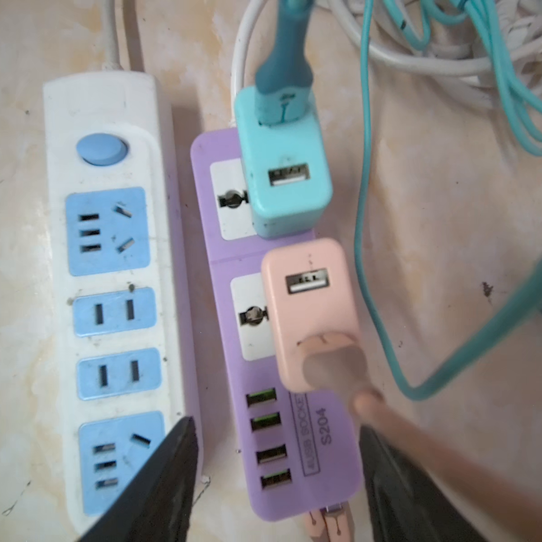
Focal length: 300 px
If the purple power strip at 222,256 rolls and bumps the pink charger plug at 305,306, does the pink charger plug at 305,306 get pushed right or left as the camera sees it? right
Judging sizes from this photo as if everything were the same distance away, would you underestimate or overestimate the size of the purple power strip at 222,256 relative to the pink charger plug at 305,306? underestimate
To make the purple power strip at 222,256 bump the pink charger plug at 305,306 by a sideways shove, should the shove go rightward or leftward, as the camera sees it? rightward
